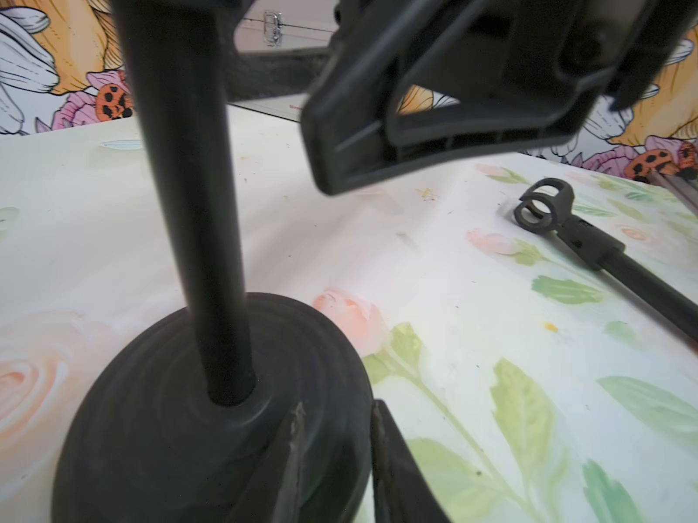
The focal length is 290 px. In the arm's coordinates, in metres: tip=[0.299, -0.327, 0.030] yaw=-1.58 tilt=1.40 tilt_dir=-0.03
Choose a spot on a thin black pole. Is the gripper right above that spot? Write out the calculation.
Thin black pole: at (167, 37)
Where the gripper would land: (335, 440)
Gap right in the picture ≈ -0.037 m
Gap up in the picture ≈ 0.009 m
Picture right, in the arm's axes = (cos(yaw), sin(yaw)) = (cos(-1.58), sin(-1.58)) = (-0.009, -1.000)
Picture up, in the arm's axes = (-sin(yaw), cos(yaw)) = (1.000, -0.009)
Move = gap right × picture right + gap up × picture up = -0.037 × (-0.009, -1.000) + 0.009 × (1.000, -0.009) = (0.009, 0.037) m
Goal = tip + move = (0.299, -0.327) + (0.009, 0.037) = (0.308, -0.290) m
Length of the move = √(0.009² + 0.037²) = 0.038 m
Lined up (within 0.02 m)? 0.038 ≥ 0.02, so no
